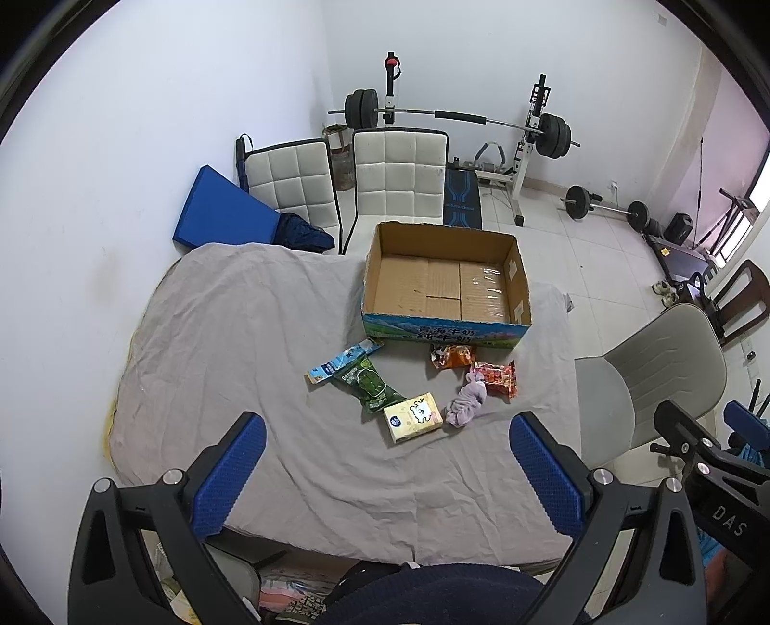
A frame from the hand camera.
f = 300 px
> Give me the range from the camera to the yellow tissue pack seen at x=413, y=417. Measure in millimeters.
About 491 mm.
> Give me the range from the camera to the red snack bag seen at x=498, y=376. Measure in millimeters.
About 531 mm.
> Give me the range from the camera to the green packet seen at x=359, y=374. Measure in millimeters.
About 542 mm.
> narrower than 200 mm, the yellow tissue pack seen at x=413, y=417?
Yes.
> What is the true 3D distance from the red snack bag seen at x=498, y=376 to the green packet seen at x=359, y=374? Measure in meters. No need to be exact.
About 0.26 m.
